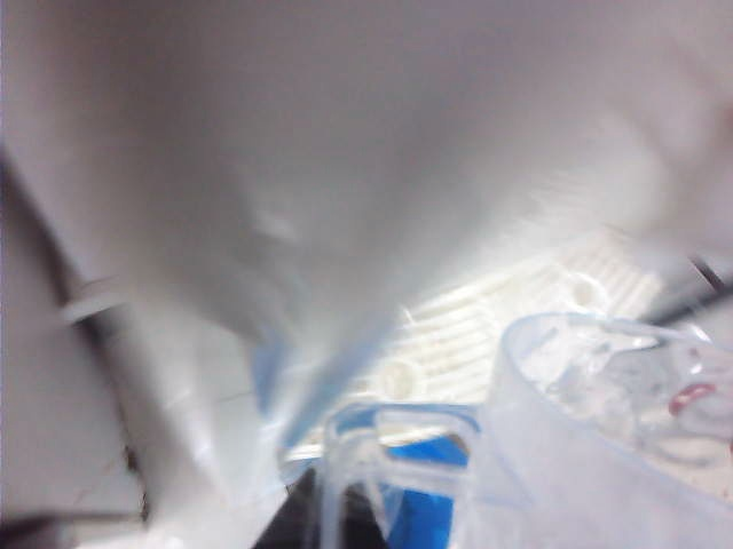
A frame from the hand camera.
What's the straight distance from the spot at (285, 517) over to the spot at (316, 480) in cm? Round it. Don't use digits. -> One centimetre
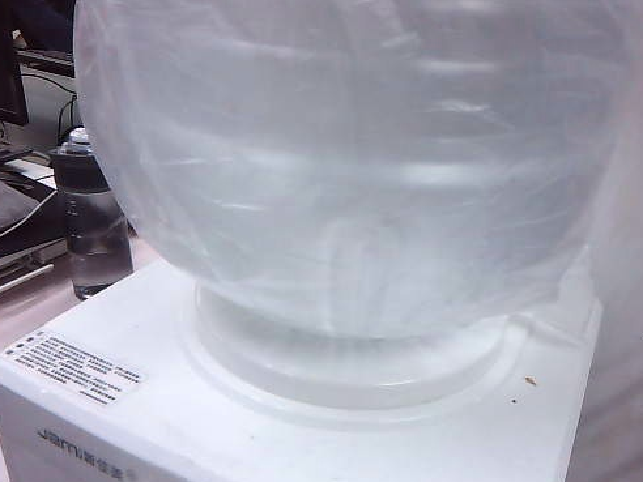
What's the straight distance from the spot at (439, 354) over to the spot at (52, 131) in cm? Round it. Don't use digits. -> Ninety centimetres
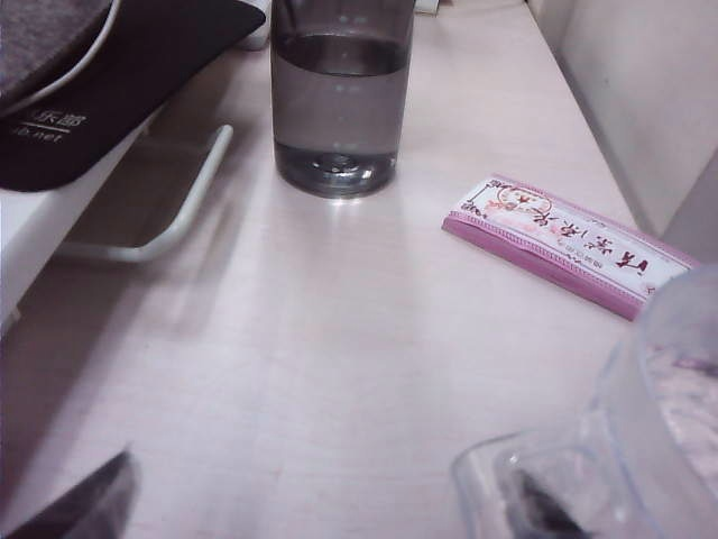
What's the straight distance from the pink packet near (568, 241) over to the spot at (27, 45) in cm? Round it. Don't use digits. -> Twenty-five centimetres
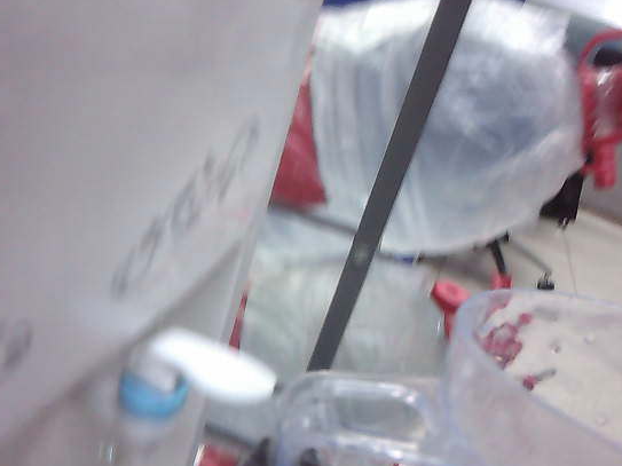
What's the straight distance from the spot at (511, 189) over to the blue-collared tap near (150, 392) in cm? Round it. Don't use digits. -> Thirty-two centimetres
